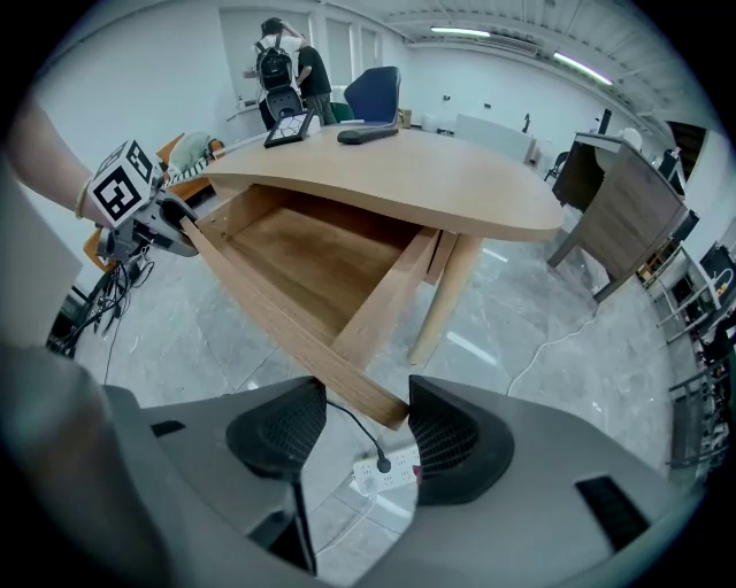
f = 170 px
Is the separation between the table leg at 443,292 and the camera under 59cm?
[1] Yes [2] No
[1]
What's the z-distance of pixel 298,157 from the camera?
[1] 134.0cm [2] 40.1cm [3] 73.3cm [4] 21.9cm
[4]
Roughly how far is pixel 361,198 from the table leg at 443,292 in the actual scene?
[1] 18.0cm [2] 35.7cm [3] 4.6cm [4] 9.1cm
[1]
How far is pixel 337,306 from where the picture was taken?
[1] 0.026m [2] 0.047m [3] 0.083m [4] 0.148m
[4]
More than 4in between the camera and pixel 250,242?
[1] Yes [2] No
[1]
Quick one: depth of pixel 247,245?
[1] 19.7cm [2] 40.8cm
[1]
